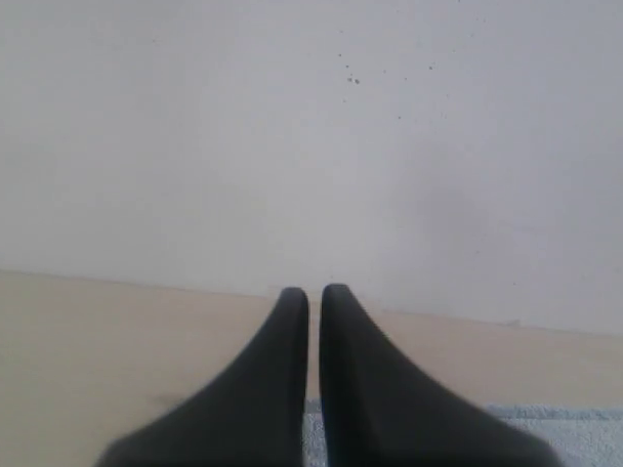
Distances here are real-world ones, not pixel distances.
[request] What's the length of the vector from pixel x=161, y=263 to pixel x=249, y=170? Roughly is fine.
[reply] Around 18 cm, point to point.
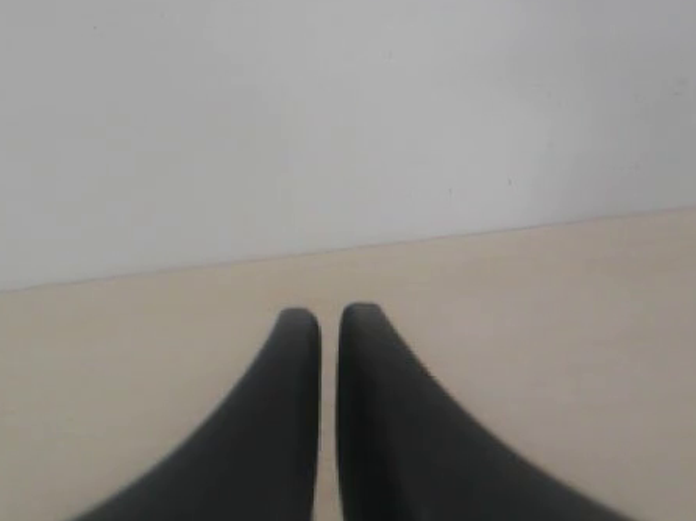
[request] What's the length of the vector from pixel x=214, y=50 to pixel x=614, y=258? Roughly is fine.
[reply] Around 37 cm, point to point.
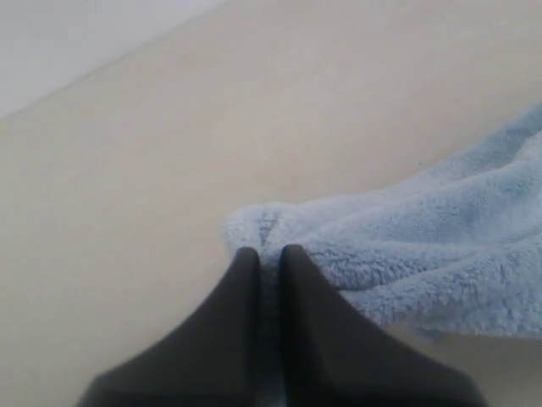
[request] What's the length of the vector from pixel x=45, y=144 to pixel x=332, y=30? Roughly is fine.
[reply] Around 44 cm, point to point.
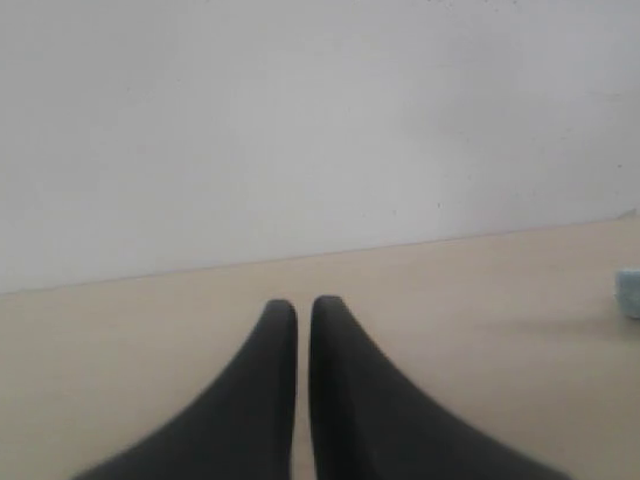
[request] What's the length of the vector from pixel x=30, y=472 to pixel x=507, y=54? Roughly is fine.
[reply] Around 59 cm, point to point.
